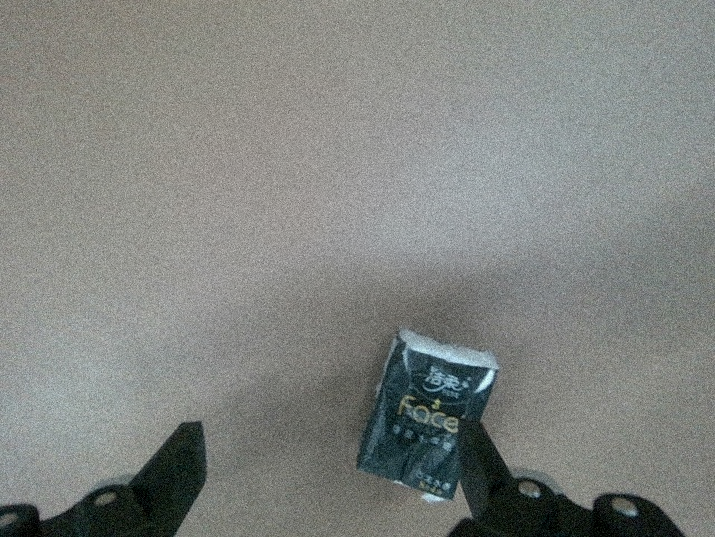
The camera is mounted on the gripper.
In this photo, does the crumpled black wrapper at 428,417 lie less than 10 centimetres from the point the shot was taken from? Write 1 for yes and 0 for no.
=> 0
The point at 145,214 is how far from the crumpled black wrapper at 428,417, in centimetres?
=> 19.5 centimetres
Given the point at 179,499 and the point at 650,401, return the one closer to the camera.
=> the point at 179,499
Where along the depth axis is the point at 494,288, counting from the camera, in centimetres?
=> 22.8 centimetres
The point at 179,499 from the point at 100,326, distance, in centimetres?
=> 16.9 centimetres
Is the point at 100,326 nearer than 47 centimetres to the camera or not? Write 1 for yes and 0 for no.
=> 1
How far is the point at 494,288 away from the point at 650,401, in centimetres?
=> 9.8 centimetres
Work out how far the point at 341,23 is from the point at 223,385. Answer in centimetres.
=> 21.2 centimetres
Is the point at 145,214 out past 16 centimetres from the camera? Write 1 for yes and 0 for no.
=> 1
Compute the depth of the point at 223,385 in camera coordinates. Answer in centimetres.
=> 24.9 centimetres
